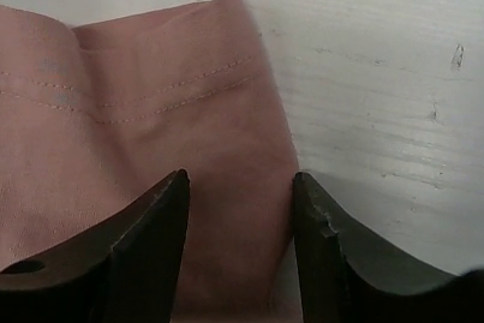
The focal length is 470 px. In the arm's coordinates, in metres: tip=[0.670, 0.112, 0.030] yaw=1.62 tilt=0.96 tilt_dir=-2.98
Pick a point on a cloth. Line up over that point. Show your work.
Cloth: pixel (23, 126)
Going straight down, the gripper lands at: (239, 183)
Offset right in the picture ~ -0.064 m
Offset up in the picture ~ 0.017 m
Picture right, in the arm's axes = (cos(yaw), sin(yaw)) = (cos(1.62), sin(1.62)) = (-0.049, 0.999)
Picture up, in the arm's axes = (-sin(yaw), cos(yaw)) = (-0.999, -0.049)
Move = offset right * picture right + offset up * picture up = -0.064 * (-0.049, 0.999) + 0.017 * (-0.999, -0.049) = (-0.014, -0.065) m
Target = tip + move = (0.670, 0.112) + (-0.014, -0.065) = (0.656, 0.047) m
Distance to move = sqrt((-0.014)**2 + (-0.065)**2) = 0.066 m
Lined up before moving (within 0.02 m)? 0.066 >= 0.02, so no
